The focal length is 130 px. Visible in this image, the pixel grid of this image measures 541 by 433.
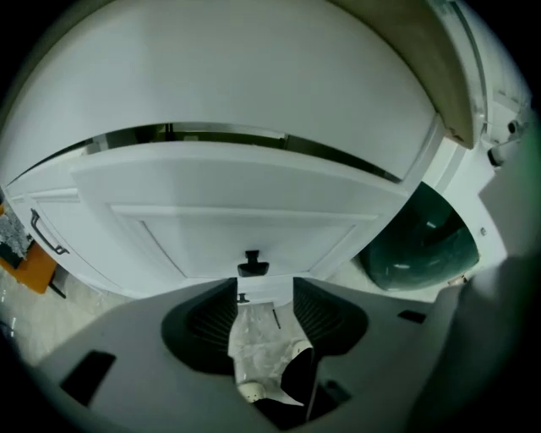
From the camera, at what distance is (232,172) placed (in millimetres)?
74

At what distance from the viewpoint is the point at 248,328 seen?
0.445m

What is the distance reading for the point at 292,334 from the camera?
45.7 centimetres

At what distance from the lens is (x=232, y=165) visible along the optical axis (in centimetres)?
7.1

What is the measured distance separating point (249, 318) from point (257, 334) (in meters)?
0.078

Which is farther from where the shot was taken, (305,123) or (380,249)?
(380,249)

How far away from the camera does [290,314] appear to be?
1.713ft

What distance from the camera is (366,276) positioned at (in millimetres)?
725

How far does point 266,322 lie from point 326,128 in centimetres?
67.3

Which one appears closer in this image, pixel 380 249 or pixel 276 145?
pixel 276 145

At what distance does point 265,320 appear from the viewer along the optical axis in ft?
1.579

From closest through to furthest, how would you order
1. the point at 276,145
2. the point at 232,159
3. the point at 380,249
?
the point at 232,159
the point at 276,145
the point at 380,249

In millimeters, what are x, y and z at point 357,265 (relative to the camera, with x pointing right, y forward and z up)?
(613, 766, -343)

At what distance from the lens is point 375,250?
0.649 meters

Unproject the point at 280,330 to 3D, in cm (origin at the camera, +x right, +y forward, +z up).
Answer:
(4.6, 46.2, -50.8)

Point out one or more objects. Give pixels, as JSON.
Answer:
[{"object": "shoe", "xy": [254, 391]}, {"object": "small dark knob", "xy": [252, 266]}]

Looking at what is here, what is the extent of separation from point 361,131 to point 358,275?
94.8cm

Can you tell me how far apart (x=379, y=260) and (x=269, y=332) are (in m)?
0.757
